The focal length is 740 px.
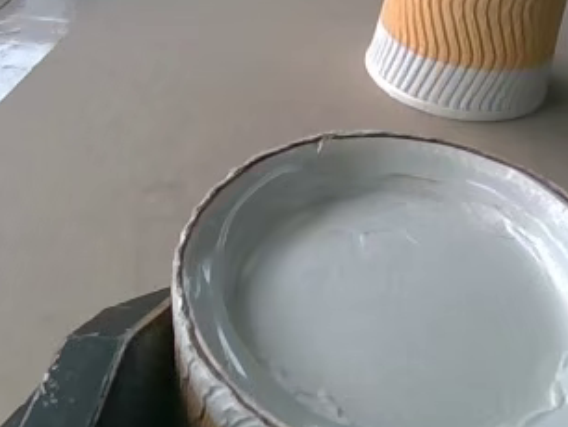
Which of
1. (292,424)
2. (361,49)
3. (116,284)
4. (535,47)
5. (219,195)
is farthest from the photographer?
(361,49)

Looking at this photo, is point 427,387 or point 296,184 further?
point 296,184

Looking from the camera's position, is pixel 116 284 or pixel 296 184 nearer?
pixel 296 184

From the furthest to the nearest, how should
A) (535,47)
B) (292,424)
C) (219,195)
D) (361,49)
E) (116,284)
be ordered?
(361,49)
(535,47)
(116,284)
(219,195)
(292,424)

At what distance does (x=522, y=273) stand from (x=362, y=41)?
0.763ft

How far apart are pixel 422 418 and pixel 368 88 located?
0.729ft

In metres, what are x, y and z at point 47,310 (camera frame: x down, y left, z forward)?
(0.025, 0.061, 0.189)

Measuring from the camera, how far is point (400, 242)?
0.10m

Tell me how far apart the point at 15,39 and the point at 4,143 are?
0.225ft

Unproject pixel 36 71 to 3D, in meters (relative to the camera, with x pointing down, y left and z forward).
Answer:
(-0.052, 0.091, 0.277)

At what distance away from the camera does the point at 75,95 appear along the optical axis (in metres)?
0.27

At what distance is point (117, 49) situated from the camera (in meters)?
0.29

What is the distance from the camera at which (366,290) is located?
0.291ft

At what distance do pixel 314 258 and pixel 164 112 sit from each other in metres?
0.18

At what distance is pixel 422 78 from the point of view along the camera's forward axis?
269 mm

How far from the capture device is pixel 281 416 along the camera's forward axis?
0.231 ft

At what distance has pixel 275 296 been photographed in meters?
0.09

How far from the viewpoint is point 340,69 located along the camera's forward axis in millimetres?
293

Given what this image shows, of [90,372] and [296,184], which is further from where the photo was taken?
[296,184]

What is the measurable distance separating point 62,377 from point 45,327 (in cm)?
11.6

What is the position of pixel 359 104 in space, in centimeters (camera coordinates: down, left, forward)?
(-4.0, -2.8, 27.4)

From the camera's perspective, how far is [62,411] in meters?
0.07
